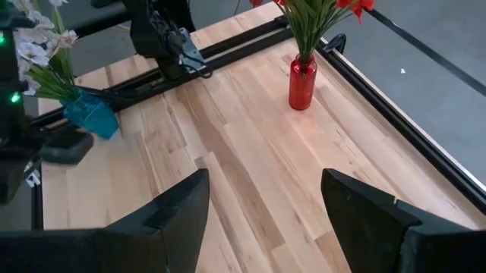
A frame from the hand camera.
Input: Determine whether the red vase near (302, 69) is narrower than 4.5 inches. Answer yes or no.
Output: Yes.
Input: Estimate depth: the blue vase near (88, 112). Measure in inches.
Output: 20.2 inches.
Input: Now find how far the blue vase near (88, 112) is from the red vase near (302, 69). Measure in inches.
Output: 17.7 inches.
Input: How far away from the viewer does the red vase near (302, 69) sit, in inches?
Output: 18.7 inches.
